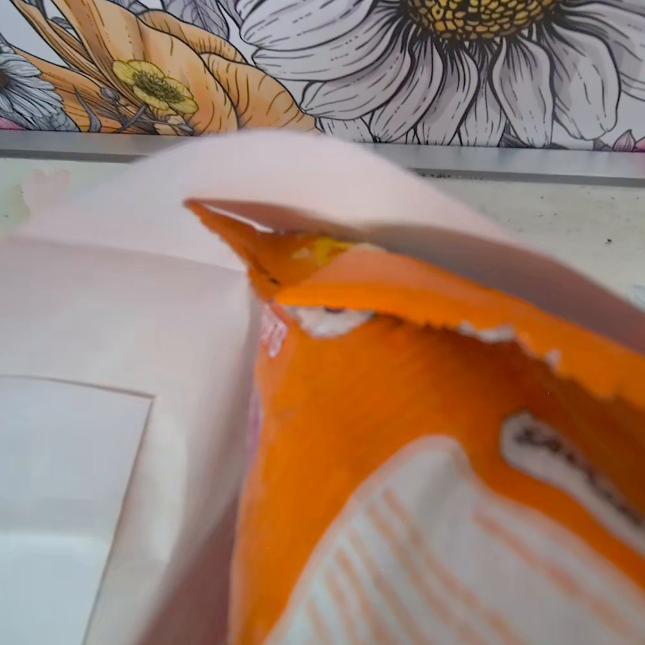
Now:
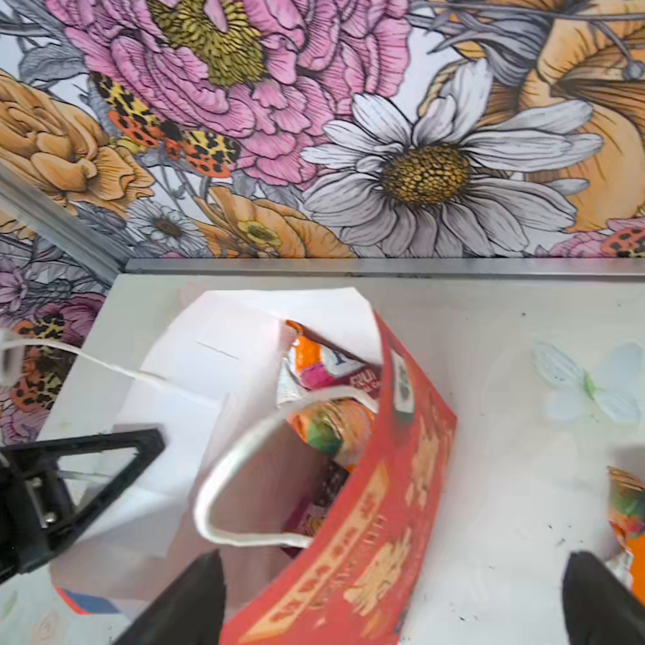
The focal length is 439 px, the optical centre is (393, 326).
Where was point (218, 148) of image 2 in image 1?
out of view
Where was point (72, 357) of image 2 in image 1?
out of view
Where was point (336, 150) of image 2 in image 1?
out of view
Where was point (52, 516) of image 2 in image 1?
moved
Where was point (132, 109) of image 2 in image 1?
out of view
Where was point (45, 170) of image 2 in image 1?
out of view
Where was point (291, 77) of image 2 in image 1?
out of view
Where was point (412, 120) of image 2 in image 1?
out of view
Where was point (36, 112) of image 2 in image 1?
out of view
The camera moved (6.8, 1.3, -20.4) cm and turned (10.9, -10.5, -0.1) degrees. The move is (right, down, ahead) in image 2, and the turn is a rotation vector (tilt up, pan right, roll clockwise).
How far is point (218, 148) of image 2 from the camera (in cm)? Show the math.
In image 1: out of view, so can't triangulate
Depth by eye ≈ 50.1 cm
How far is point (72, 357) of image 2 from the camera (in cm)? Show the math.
In image 1: out of view, so can't triangulate
Depth by eye ≈ 76.6 cm
